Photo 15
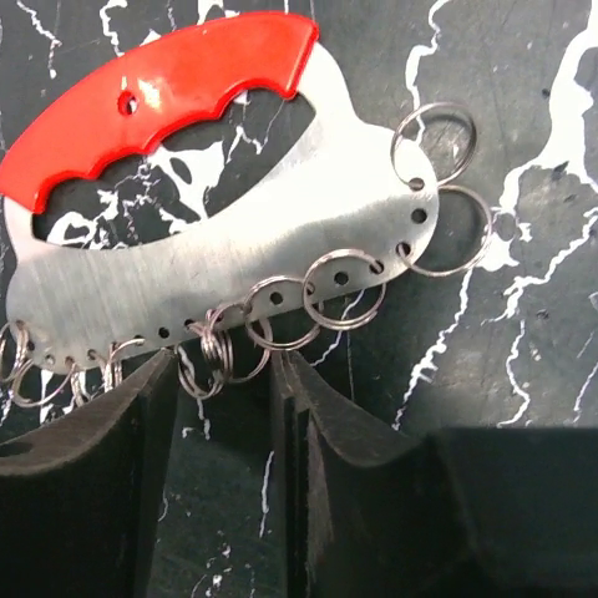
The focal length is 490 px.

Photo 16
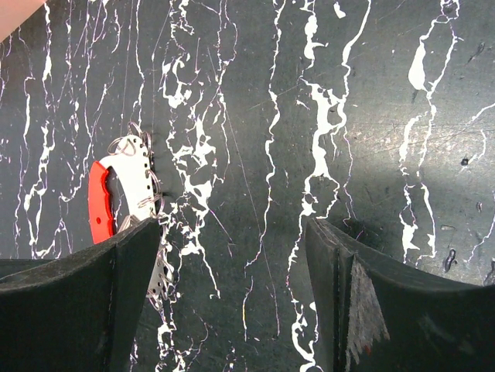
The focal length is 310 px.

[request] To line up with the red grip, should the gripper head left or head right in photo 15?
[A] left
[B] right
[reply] A
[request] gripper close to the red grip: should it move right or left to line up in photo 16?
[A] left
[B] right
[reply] A
